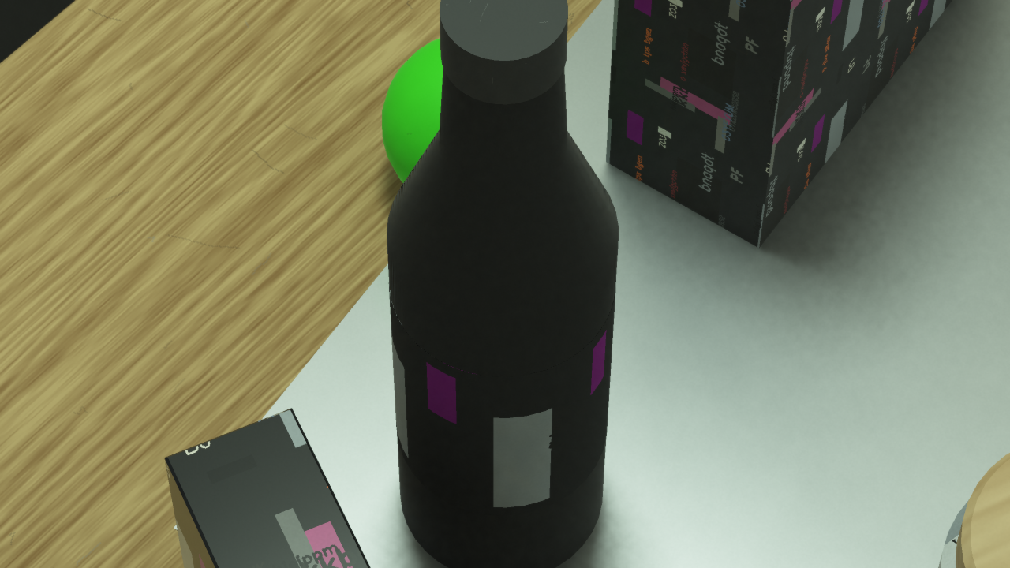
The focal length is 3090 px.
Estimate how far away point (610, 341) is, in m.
0.828
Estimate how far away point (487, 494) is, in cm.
85.4
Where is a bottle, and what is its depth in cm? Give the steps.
Position in the image: (502, 302)
Edge pixels: (389, 284), (615, 284)
Size in the image = 615 − 389 = 226 px
Physical size ≈ 5.8 cm
Depth = focal length × physical size ÷ size in the image = 3090 × 5.8 ÷ 226 = 79.3 cm
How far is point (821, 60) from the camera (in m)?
0.913
